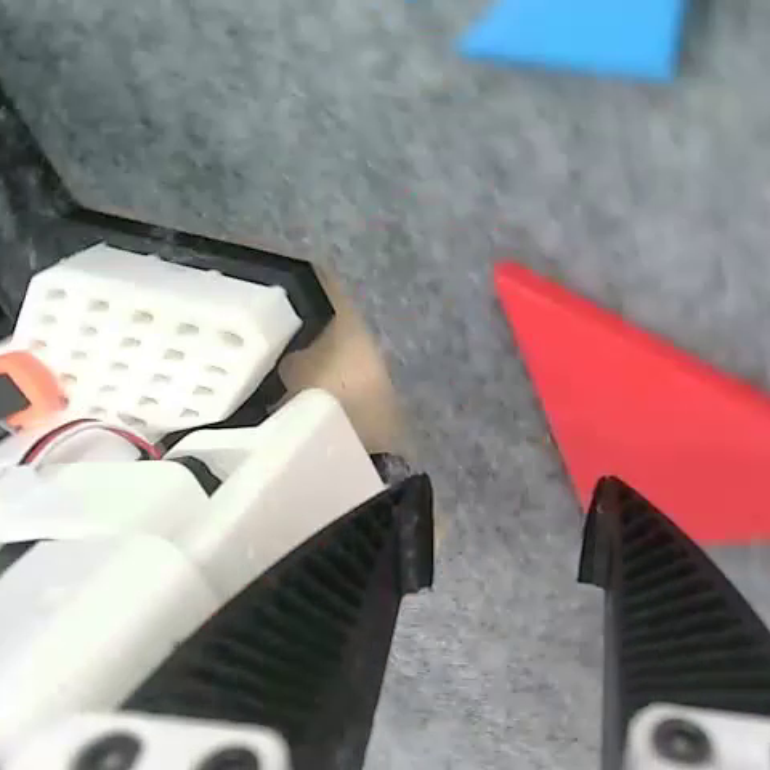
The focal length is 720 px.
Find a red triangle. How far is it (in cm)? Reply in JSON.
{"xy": [727, 457], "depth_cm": 14.8}
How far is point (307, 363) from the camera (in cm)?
17.2
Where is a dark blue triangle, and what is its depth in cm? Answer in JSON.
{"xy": [623, 39], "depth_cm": 11.0}
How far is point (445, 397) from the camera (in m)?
0.164
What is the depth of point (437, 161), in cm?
13.6
